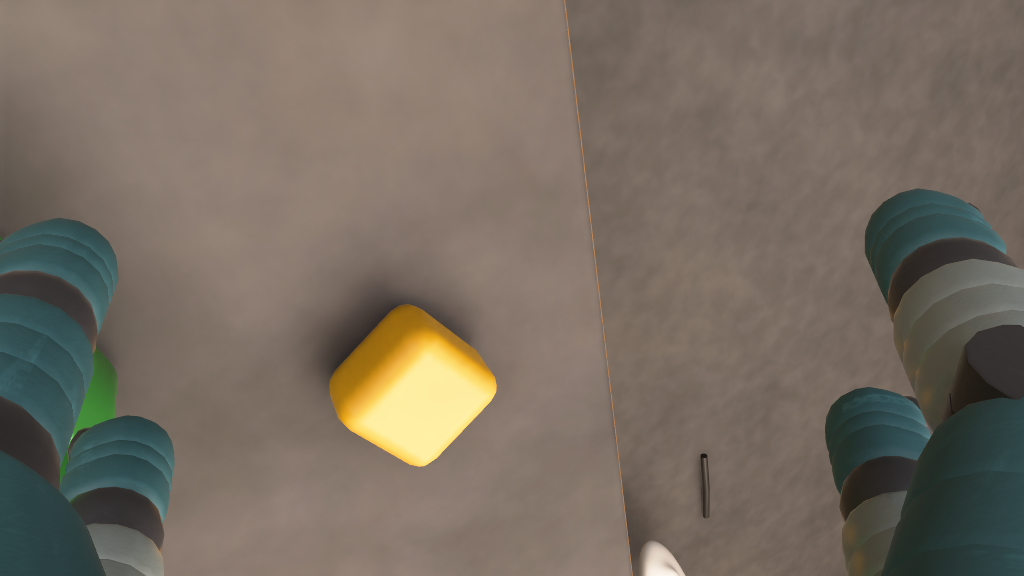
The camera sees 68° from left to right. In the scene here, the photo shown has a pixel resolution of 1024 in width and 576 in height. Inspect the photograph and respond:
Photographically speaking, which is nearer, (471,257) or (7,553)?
(7,553)

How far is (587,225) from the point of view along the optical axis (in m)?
0.289

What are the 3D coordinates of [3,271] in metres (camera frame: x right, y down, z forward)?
(-0.067, -0.002, 0.100)

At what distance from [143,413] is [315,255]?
77mm

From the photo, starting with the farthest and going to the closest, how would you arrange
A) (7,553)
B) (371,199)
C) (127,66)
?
(371,199), (127,66), (7,553)

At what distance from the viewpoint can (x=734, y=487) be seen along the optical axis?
1.839 m

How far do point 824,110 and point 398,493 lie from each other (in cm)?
135.2

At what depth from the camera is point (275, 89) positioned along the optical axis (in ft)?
0.733

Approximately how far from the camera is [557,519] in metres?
0.354

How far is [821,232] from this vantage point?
5.151 ft

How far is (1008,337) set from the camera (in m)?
0.076

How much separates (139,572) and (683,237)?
1.385 metres

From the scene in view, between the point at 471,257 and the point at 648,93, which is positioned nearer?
the point at 471,257

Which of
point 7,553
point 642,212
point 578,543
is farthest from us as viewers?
point 642,212

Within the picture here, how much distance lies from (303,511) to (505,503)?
0.291ft

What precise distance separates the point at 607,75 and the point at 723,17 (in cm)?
22.6

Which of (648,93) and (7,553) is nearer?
(7,553)

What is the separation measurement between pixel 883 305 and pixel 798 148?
0.535 metres

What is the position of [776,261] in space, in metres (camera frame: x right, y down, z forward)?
(0.541, -0.054, 1.556)

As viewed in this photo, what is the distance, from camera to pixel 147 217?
0.225 metres

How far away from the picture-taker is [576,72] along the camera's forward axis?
119.7 centimetres

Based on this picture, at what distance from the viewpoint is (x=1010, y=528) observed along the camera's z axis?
53 millimetres

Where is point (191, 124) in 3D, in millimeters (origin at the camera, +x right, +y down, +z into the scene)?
(-92, -47, 219)
